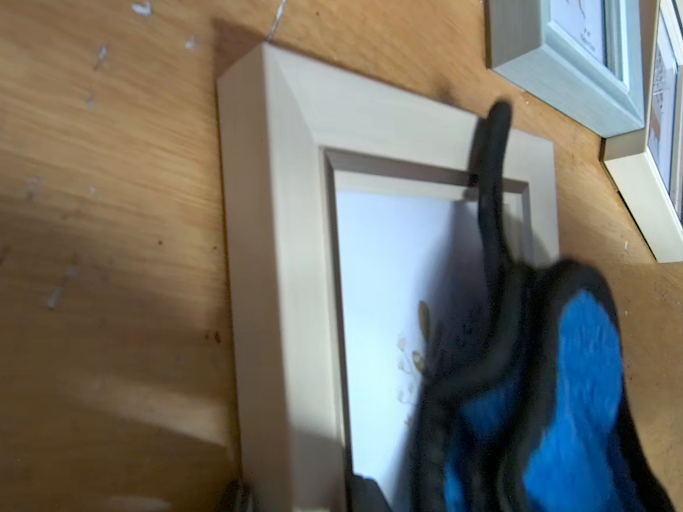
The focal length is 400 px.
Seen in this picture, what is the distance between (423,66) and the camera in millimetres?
155

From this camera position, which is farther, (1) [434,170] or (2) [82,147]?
(1) [434,170]

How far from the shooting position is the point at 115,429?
7.4cm

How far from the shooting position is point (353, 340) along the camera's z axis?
107 millimetres

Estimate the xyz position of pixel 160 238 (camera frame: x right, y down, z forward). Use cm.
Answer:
(-4.0, -0.3, 8.3)

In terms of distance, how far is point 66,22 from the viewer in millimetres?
73

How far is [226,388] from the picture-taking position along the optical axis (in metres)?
0.092

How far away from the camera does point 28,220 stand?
66 millimetres

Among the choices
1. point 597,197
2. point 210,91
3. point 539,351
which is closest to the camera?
point 210,91

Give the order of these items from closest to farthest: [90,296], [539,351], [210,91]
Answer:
[90,296]
[210,91]
[539,351]

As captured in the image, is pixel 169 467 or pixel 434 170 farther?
pixel 434 170

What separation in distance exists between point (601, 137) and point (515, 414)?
24.8 centimetres

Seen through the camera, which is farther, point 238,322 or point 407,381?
point 407,381

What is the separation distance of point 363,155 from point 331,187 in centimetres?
1.6

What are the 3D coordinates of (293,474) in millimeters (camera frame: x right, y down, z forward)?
(-10, 42, 80)

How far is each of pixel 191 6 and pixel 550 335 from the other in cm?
12.1

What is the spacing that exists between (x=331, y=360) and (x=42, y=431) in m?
0.060

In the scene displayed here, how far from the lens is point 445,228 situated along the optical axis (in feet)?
0.442

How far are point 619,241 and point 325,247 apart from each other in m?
0.294

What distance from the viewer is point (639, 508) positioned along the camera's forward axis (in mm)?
141

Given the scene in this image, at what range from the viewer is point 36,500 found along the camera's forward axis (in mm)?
64

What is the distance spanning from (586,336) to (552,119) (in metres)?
0.148

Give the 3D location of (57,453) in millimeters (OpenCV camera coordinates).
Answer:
(-53, 35, 67)
